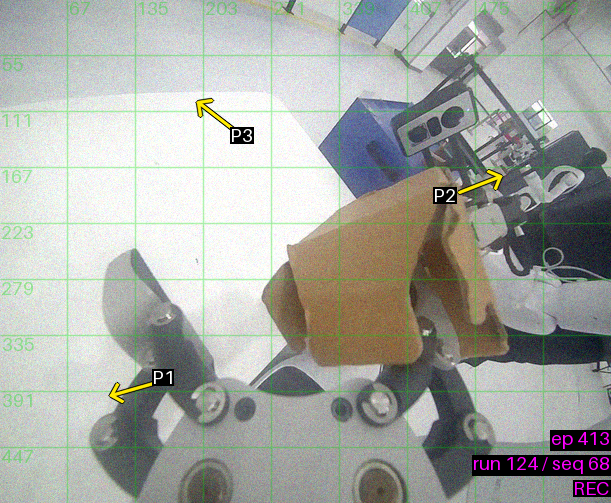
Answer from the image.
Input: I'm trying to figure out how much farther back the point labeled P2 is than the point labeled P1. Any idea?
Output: 1193 mm.
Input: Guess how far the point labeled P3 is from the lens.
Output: 540 mm.
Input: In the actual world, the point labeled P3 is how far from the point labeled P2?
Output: 1854 mm.
